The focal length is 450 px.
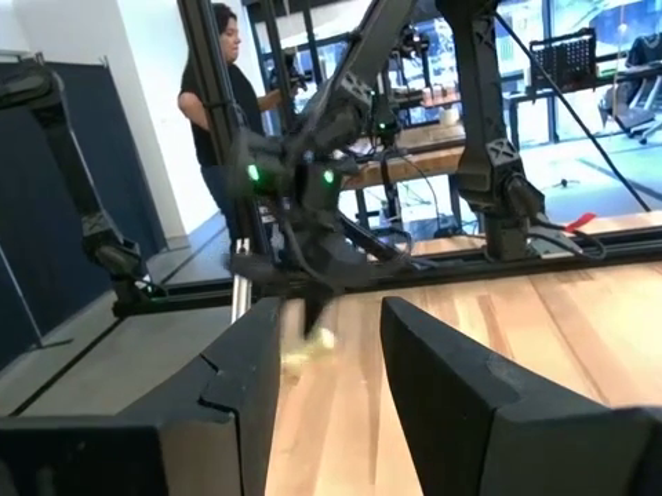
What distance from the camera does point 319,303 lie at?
52.8cm

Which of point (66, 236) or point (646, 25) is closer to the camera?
point (66, 236)

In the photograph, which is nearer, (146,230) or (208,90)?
(208,90)

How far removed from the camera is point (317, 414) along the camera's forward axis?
42.9 centimetres

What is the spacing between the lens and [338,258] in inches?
17.99

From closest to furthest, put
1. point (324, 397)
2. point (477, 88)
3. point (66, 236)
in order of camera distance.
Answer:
point (324, 397) < point (477, 88) < point (66, 236)

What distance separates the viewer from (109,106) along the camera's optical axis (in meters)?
3.352

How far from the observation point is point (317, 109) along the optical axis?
46.8cm

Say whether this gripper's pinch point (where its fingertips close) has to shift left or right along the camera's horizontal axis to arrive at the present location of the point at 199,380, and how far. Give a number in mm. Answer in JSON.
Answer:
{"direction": "left", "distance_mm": 22}

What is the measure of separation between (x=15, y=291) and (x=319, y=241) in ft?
9.187

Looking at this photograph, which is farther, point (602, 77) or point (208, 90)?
point (602, 77)

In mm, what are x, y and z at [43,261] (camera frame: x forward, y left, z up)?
(2717, 1855, -85)

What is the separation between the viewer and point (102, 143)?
3.234m

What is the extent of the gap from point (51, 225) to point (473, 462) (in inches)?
131.00

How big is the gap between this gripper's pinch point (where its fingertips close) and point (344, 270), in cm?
35.0

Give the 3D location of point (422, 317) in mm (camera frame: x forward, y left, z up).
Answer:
(95, -19, -15)

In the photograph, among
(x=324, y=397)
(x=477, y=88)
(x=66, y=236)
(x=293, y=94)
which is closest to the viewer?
(x=324, y=397)

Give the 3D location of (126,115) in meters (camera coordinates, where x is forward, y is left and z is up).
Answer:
(3.471, 1.667, 1.081)

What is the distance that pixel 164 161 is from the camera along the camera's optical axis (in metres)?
3.603

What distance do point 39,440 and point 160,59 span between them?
4185 millimetres

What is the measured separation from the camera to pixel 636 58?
375.1cm

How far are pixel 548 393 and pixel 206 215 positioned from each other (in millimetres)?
4289

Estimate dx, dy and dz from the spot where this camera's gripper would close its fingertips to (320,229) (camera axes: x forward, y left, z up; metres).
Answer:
(0.369, 0.015, 0.038)

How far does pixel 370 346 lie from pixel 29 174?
9.746ft

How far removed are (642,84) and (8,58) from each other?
16.007ft

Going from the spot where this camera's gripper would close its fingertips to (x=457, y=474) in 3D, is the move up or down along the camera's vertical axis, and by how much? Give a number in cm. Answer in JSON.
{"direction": "down", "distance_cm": 1.9}

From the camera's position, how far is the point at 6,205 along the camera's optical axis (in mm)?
2504
